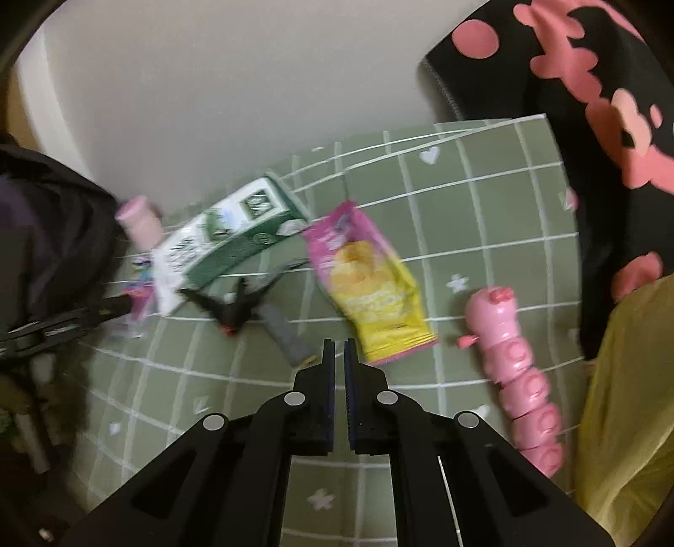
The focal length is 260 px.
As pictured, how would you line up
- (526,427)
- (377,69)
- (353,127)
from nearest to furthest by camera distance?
(526,427) < (377,69) < (353,127)

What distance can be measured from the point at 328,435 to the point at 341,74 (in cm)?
27.4

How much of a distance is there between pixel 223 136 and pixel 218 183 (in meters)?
0.070

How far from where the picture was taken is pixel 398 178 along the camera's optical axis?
0.192 m

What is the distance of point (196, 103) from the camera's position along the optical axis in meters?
0.208

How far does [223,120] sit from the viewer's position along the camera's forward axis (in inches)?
9.04

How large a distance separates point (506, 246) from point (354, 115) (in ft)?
0.624

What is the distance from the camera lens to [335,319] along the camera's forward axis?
0.191 meters

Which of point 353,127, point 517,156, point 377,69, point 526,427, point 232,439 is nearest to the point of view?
point 232,439

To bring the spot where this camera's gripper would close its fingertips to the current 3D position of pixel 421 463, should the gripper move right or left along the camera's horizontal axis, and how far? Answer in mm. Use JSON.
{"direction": "right", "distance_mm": 18}

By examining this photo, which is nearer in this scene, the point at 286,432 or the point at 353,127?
the point at 286,432

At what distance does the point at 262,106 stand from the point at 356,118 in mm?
99

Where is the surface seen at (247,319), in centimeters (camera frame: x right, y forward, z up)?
(-7.2, 19.9, -2.9)

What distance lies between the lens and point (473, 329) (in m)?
0.155

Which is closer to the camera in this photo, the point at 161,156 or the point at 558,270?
the point at 558,270

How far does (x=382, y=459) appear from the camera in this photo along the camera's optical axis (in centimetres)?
12.6

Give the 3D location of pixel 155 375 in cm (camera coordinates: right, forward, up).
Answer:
(-16.3, 18.1, -8.2)

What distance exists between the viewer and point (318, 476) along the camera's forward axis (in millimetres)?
124

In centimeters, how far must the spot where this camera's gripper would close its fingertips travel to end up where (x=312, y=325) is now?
6.5

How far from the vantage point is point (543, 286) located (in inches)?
5.73

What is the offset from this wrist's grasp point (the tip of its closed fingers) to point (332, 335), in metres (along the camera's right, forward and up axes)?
(-0.004, 0.054, 0.000)

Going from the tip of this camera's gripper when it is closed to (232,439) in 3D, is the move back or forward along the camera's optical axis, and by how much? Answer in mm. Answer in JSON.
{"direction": "back", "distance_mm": 70}

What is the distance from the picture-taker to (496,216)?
0.512 feet

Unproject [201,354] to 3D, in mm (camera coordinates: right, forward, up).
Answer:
(-113, 190, -58)

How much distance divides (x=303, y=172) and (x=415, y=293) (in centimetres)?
16.6

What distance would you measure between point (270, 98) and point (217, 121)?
0.227 feet

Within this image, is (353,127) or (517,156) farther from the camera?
(353,127)
